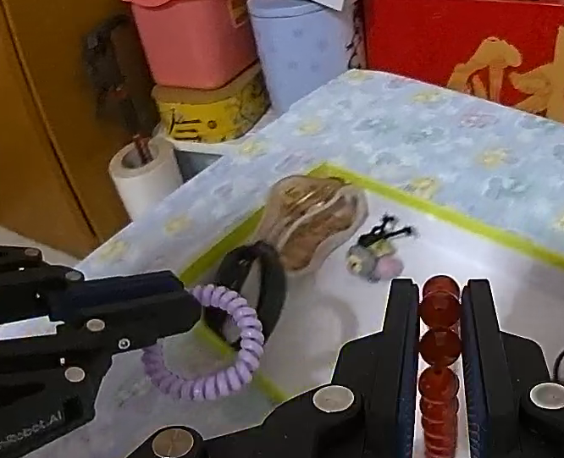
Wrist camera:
Q1. The point at [269, 375] vs the point at [78, 51]: is the first one farther from the camera?
A1. no

Q2. Work out how far the point at [399, 67] is from the camera's viewpoint. No need to be exact.
A2. 0.87 metres

Q3. Where along the depth axis is the point at [351, 259], counting from the camera? No need to be exact.
A3. 0.34 metres

